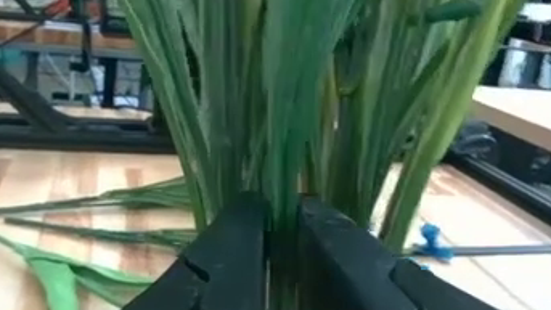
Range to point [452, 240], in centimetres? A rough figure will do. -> 48 cm
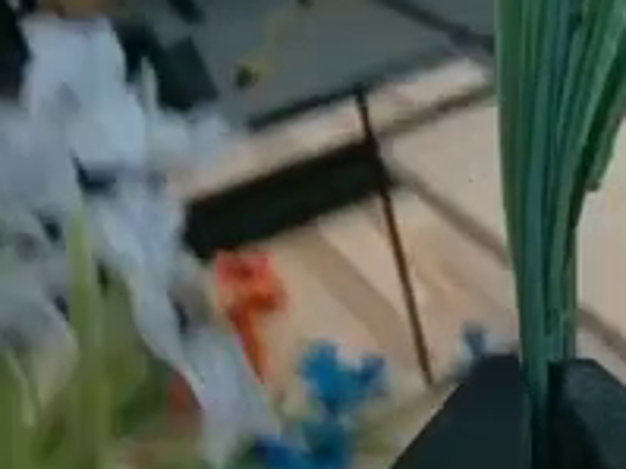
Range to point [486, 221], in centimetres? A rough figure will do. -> 40 cm
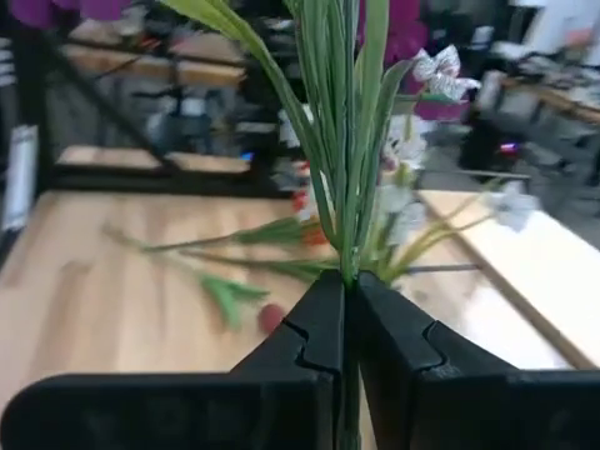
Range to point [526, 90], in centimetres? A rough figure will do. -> 318 cm
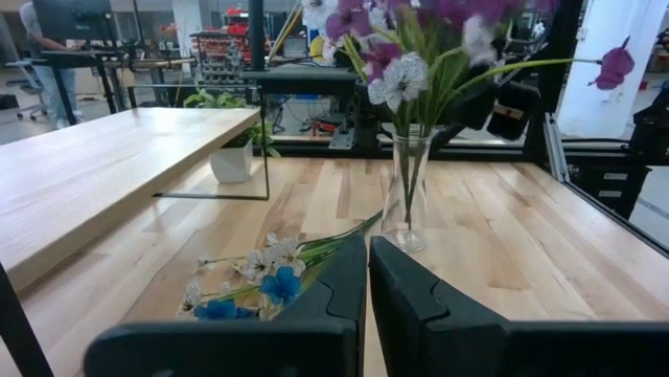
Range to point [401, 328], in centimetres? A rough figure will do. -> 7 cm
